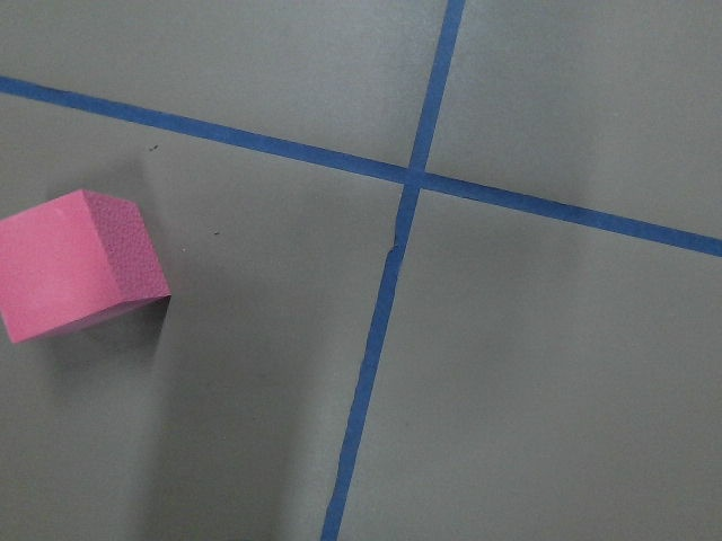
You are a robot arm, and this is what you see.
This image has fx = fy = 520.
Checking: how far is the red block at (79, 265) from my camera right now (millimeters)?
259 millimeters.
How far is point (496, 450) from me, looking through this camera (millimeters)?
313 millimeters.
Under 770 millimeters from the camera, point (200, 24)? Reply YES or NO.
YES.
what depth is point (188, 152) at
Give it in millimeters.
316 millimeters.
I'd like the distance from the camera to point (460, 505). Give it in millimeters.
314 millimeters.
